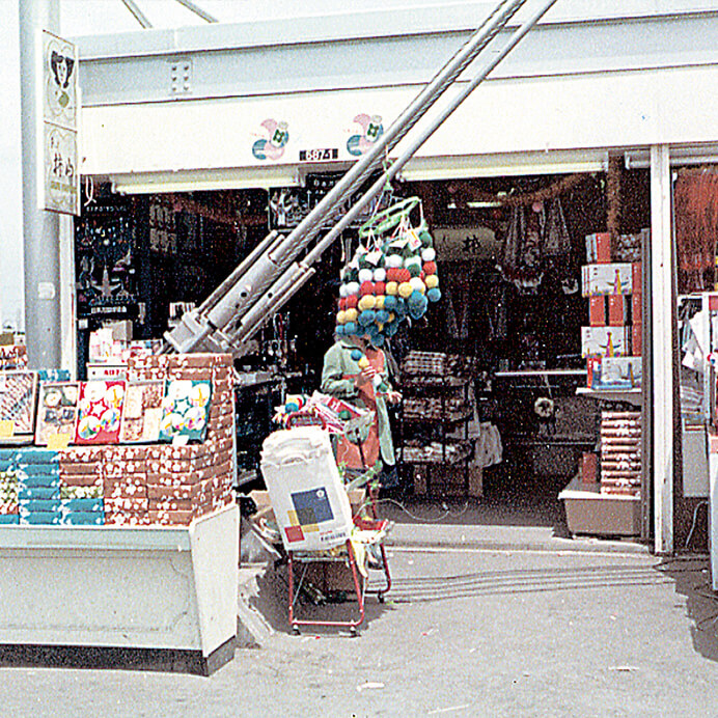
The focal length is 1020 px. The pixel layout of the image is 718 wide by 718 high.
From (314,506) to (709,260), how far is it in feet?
12.2

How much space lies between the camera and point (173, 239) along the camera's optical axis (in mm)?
9414

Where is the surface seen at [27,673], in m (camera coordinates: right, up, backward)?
(-1.68, -1.60, -5.17)

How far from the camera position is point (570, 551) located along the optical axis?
759 centimetres

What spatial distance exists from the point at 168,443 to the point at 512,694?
204cm

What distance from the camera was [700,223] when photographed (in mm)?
7512

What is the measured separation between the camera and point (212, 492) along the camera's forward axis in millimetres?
5219

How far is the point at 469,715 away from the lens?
450cm

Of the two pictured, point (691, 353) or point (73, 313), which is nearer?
point (691, 353)

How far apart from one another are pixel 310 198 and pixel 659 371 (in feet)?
9.78

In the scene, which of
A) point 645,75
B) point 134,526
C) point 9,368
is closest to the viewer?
point 134,526

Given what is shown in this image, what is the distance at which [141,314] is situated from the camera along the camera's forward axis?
29.4 ft

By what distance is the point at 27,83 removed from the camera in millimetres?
7430

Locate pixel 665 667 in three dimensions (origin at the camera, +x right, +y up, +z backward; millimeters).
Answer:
(1526, -1536, -5074)

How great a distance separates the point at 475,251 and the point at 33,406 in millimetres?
7000

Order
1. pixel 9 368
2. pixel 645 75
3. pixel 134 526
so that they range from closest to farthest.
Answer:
1. pixel 134 526
2. pixel 9 368
3. pixel 645 75

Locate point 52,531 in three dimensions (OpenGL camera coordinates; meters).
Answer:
(-1.52, -0.86, -5.07)

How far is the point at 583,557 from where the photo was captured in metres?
7.39

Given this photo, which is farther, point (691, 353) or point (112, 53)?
point (112, 53)

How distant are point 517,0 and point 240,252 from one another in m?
5.28

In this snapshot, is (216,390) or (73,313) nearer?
(216,390)

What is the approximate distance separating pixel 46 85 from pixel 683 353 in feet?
16.6

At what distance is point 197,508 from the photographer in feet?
16.5
